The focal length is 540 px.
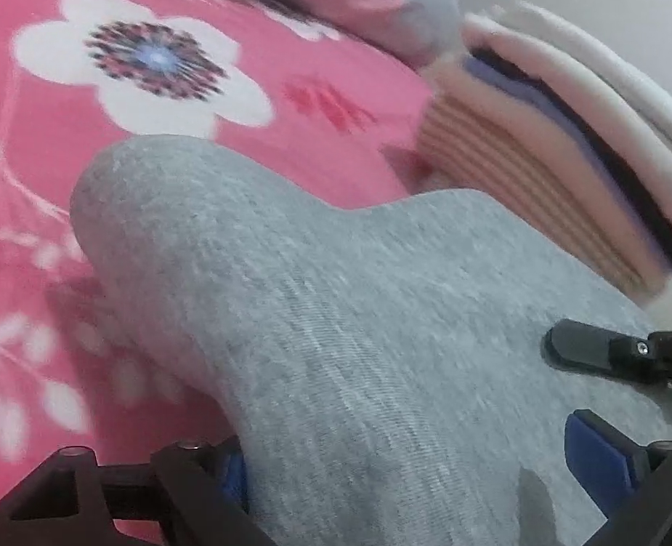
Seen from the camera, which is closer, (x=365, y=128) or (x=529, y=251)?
(x=529, y=251)

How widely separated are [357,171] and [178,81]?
0.184 meters

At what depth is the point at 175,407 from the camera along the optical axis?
0.210 m

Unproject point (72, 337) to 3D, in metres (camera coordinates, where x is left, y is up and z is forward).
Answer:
(0.109, -0.025, 0.205)

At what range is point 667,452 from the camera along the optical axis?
89 mm

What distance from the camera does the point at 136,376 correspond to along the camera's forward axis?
21.0 centimetres

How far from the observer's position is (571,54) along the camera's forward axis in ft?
1.375

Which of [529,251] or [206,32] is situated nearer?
[529,251]

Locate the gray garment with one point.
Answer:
(356, 320)

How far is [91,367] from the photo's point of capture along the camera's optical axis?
201mm

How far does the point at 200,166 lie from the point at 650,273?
40.3cm

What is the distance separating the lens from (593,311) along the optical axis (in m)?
0.206

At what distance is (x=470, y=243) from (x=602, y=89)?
0.301m

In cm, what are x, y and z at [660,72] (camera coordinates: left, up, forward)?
(-89.4, 58.8, 127.7)

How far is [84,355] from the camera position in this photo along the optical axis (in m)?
0.202

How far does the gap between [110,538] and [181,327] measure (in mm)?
72

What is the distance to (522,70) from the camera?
1.479 feet

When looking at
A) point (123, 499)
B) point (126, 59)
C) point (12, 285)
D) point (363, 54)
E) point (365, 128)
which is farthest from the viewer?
point (363, 54)
